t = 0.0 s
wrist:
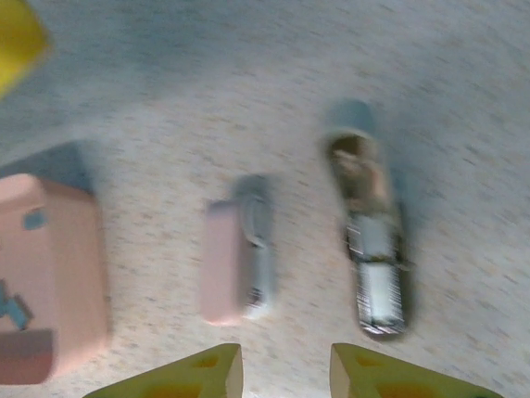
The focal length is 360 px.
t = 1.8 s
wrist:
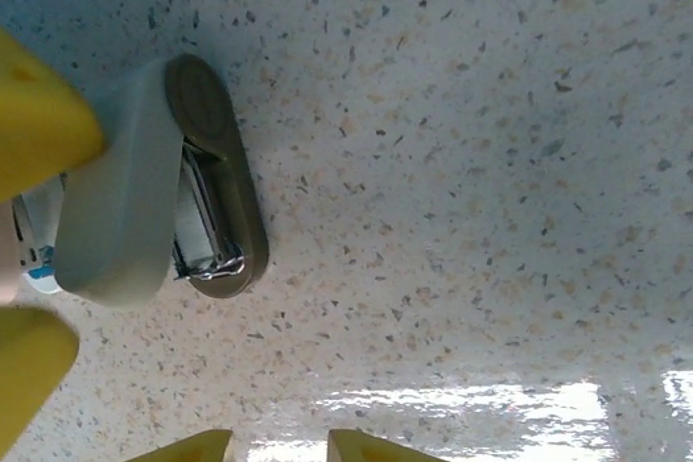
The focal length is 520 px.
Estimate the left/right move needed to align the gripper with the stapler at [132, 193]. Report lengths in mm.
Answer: left by 31
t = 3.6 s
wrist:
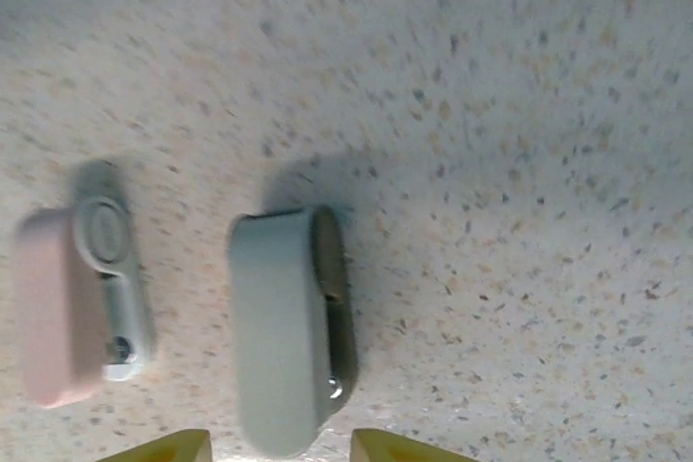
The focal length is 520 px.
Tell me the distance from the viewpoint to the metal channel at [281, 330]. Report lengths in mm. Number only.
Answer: 131
